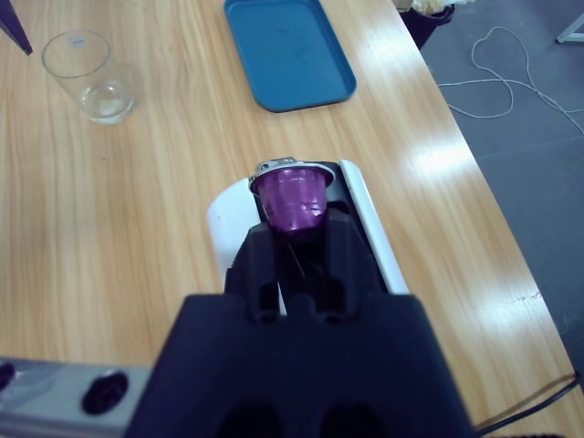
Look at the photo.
Prompt: Which object has the greater depth, point 131,46 or point 514,159? Tell me briefly.
Response: Looks like point 514,159.

Prompt: Which one is closer up, point 103,219 or point 367,225? Answer in a sentence.
Response: Pretty sure it's point 367,225.

Prompt: Estimate how far from the lens point 147,292 is. Answer in a sentence.
Response: Its depth is about 30.8 centimetres.

Prompt: What distance separates point 514,159 from point 211,96? Tell me briefly.
Response: roughly 164.7 centimetres

Prompt: Estimate depth: point 83,245. Answer in a sentence.
Response: The depth is 31.1 centimetres.

Prompt: Point 211,96 is how far from the camera? Tell me briefly.
Response: Close to 39.6 centimetres.

Prompt: Give the 3D distance separating point 103,219 and point 367,225. Tell me briefly.
Response: About 32.7 centimetres apart.

